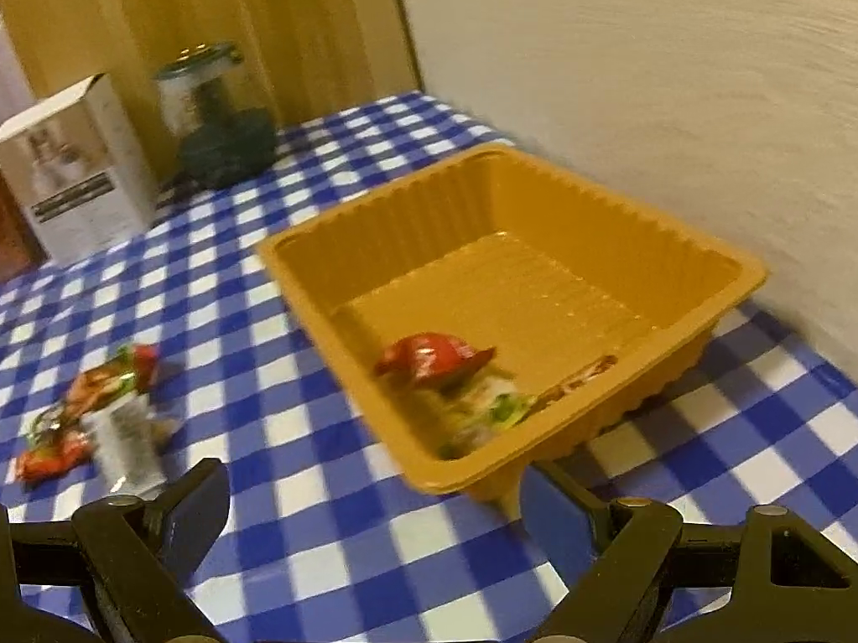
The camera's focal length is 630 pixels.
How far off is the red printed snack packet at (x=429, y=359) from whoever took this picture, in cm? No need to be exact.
It's 35 cm away.
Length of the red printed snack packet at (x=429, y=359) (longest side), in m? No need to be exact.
Best guess, 0.05 m.
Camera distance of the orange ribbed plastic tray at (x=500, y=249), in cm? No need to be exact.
It's 47 cm away.
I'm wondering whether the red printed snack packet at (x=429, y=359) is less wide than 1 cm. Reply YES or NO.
NO
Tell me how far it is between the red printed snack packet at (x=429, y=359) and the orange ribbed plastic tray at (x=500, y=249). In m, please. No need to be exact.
My estimate is 0.16 m.
